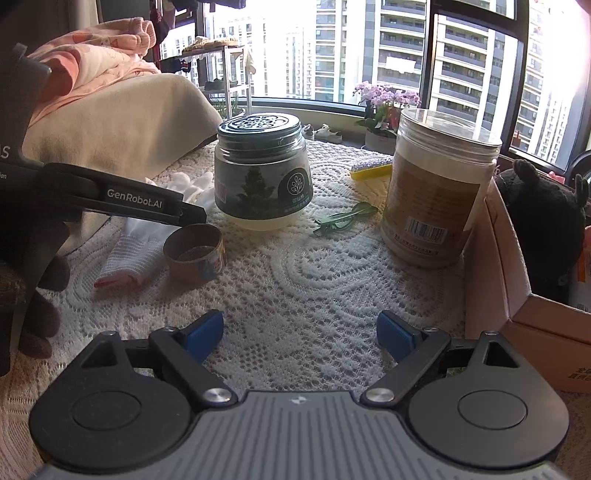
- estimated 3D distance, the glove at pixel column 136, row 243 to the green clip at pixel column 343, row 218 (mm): 180
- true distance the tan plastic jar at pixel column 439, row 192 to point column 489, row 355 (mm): 113
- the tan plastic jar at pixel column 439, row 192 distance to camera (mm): 156
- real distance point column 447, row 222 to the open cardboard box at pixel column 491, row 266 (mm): 44
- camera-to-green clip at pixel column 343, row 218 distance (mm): 241
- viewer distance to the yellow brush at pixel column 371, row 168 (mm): 245
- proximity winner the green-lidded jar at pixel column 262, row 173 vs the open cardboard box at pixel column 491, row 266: open cardboard box
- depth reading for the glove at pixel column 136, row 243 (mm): 199
